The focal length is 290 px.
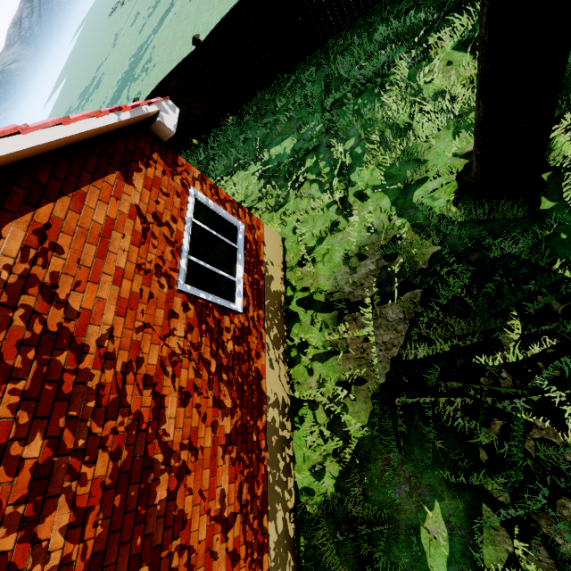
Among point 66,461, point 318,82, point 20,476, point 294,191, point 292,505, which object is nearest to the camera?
point 20,476

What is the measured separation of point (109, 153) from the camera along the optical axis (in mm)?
3914

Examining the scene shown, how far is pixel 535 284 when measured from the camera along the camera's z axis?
4172 millimetres

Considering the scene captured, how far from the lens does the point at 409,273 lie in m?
5.17

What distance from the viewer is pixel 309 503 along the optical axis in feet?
16.2

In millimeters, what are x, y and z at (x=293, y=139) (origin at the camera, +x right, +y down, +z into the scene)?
(226, -4339, 8492)

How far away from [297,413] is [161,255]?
152 inches

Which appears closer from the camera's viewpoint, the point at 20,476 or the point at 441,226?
the point at 20,476

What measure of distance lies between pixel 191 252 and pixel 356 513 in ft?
16.2

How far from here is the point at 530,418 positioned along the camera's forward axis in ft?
12.1

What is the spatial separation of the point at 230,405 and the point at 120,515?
1.83 meters

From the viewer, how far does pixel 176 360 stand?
3896 mm

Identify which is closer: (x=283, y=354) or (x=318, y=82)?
(x=283, y=354)

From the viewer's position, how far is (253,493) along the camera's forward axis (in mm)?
4379

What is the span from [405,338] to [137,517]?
439 cm

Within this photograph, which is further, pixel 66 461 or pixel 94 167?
pixel 94 167

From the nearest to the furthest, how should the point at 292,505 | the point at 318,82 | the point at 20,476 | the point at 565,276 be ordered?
the point at 20,476 < the point at 565,276 < the point at 292,505 < the point at 318,82

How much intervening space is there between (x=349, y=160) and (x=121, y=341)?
6.14 metres

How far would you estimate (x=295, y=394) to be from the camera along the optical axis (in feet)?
18.7

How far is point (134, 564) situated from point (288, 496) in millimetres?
2794

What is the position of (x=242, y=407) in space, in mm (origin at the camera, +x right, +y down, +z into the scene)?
(-708, 1993, 4672)

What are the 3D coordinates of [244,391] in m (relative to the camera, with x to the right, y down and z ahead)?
(-0.69, 1.79, 4.82)

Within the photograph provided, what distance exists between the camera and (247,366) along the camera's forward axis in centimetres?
504
